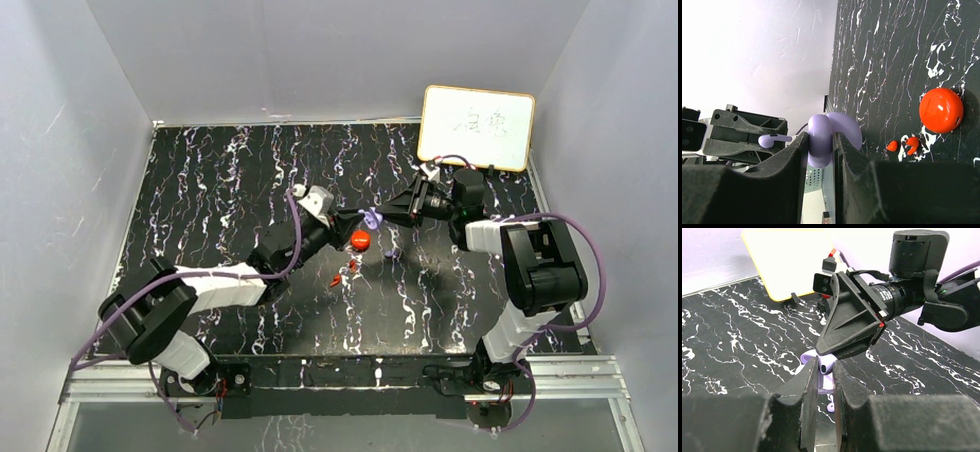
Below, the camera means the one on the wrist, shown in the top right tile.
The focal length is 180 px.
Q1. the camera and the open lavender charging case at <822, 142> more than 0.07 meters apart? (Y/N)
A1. Y.

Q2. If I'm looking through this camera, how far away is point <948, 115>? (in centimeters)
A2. 18.0

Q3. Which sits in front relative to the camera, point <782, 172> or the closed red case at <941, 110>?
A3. point <782, 172>

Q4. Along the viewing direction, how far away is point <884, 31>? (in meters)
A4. 0.340

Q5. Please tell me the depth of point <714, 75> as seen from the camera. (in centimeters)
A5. 74.4

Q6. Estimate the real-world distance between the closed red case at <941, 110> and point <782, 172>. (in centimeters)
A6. 17.8

